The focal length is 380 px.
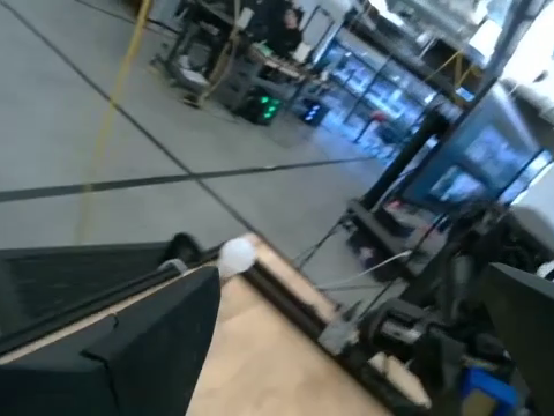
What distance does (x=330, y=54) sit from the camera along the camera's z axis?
17.710 ft

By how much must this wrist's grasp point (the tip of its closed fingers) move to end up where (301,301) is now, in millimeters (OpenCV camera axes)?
(36, 192, 744)

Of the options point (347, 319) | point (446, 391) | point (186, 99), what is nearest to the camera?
point (446, 391)

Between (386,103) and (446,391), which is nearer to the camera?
(446,391)

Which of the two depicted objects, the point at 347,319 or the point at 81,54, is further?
the point at 81,54

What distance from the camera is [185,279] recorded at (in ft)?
0.319

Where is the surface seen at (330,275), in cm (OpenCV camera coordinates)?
(43.8, 54.6, 299.3)

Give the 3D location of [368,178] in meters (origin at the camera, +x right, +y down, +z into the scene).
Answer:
(1.342, -0.429, 5.355)

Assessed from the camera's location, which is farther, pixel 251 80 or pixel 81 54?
pixel 251 80

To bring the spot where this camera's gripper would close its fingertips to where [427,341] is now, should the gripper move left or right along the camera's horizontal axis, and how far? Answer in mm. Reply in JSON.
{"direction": "right", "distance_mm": 110}

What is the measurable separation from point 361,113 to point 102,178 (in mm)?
3910

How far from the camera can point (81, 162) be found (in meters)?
2.404

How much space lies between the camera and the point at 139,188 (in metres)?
2.535

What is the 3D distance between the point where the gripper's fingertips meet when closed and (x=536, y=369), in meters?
0.050

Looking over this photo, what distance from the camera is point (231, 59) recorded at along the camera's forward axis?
474.3 centimetres

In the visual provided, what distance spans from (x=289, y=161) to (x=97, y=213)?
2991 mm

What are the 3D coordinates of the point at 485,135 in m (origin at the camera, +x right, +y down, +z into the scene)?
(0.650, -0.226, 1.106)

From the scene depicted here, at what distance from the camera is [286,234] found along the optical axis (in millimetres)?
3160

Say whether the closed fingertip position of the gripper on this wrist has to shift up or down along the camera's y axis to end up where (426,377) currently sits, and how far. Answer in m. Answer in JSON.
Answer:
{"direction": "down", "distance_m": 0.129}

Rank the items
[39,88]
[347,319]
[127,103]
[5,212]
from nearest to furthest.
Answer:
[347,319] → [5,212] → [39,88] → [127,103]

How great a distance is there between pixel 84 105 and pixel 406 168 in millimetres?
2680

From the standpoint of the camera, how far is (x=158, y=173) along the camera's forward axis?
2.812 meters

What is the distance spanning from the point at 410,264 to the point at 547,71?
4265mm

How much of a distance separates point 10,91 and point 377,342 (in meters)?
3.032

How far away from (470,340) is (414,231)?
983 mm

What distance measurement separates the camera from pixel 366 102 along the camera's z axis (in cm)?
528.6

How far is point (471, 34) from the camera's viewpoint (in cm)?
456.5
